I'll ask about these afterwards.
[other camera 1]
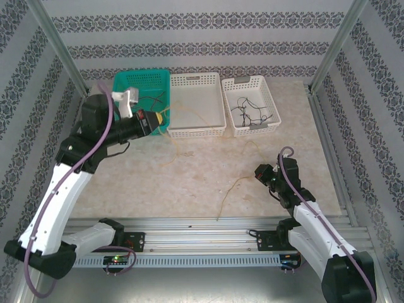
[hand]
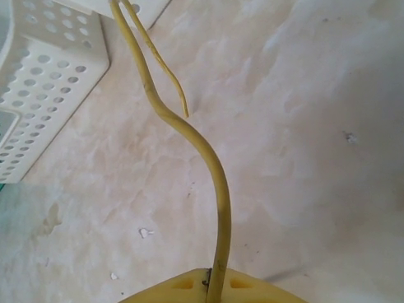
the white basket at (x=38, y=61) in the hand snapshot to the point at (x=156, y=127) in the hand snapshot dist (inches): 4
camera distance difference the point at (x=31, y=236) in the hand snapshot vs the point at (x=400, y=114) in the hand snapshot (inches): 10
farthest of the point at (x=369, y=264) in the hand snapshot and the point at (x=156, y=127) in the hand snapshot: point at (x=156, y=127) in the hand snapshot
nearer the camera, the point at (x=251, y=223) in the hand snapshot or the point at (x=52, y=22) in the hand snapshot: point at (x=251, y=223) in the hand snapshot
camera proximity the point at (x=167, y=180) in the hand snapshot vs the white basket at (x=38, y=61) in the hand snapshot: point at (x=167, y=180) in the hand snapshot
